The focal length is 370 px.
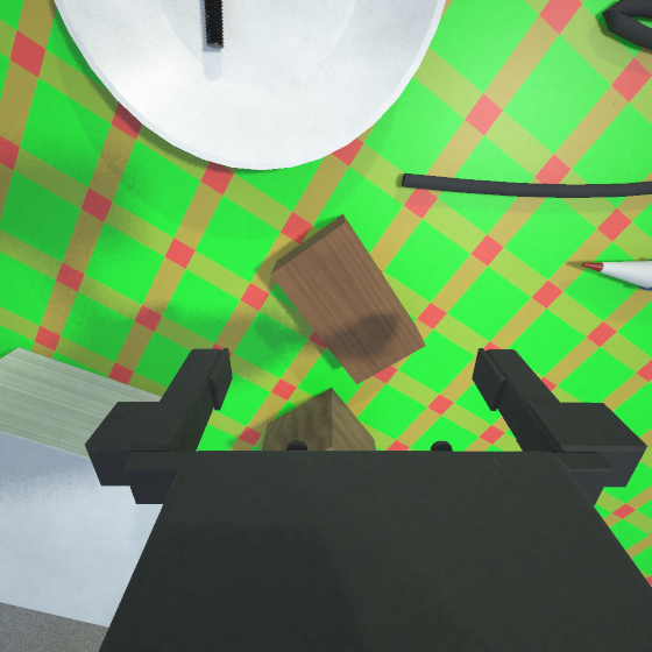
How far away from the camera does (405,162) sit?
0.643ft

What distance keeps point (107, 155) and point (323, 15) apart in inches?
4.99

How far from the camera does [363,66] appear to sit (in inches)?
6.61

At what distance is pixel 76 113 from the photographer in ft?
0.614

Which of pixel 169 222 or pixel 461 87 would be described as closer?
pixel 461 87

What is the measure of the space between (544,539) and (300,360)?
0.193m

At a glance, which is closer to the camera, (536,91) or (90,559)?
(536,91)

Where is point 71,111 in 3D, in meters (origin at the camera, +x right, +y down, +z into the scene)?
(-0.128, -0.108, 0.187)

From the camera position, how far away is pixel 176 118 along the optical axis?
0.562 ft

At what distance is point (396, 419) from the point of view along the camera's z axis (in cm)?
26.9

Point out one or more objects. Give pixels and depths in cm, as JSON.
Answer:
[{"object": "box", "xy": [59, 493], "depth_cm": 21.2}, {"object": "block", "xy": [347, 300], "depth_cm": 20.1}]

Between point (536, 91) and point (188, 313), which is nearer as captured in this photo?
point (536, 91)

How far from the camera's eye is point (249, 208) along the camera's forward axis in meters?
0.207

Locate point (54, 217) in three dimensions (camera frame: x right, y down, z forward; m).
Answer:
(-0.153, -0.061, 0.209)

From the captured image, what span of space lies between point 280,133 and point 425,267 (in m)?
0.108

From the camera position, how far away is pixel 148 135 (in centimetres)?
19.1

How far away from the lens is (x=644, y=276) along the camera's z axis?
0.677ft

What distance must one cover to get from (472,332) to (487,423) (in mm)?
77
